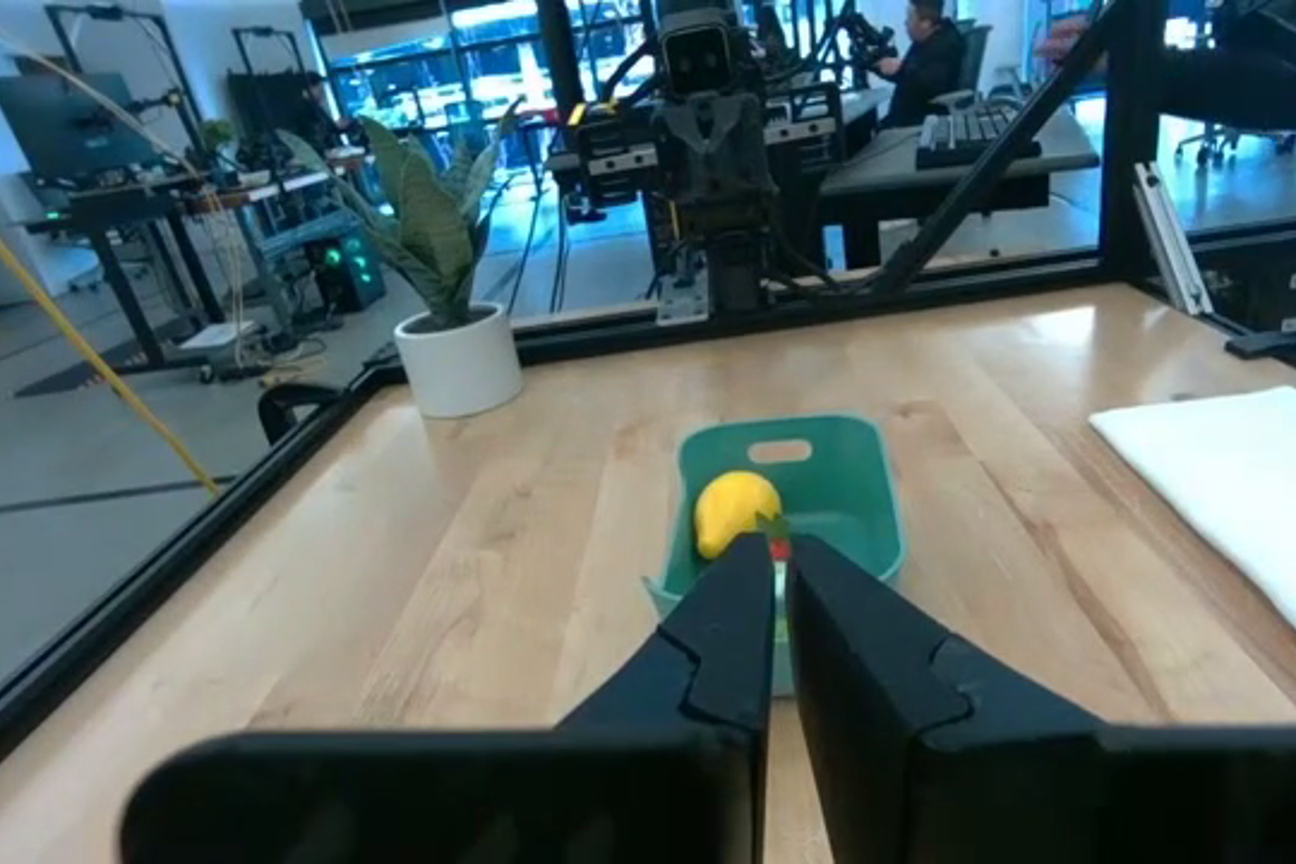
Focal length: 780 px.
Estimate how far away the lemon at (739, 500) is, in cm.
41.7
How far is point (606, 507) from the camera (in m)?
0.477
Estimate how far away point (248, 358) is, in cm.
404.6
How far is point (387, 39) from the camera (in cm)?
465.5
